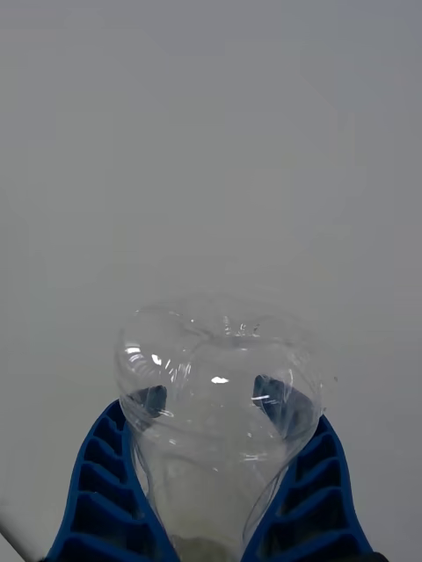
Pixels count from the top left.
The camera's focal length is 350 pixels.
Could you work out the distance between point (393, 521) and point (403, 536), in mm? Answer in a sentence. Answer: Point (403, 536) lies at a distance from point (393, 521) of about 14 mm.
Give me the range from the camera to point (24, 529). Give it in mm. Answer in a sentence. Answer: The range from the camera to point (24, 529) is 415 mm.
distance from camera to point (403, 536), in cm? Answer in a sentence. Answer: The camera sees point (403, 536) at a depth of 26.7 cm.
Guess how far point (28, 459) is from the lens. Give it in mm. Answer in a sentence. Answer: From where the picture was taken, point (28, 459) is about 391 mm away.
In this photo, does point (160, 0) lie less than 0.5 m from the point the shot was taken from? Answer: yep
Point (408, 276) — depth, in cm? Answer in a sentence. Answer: The estimated depth of point (408, 276) from the camera is 24.9 cm.
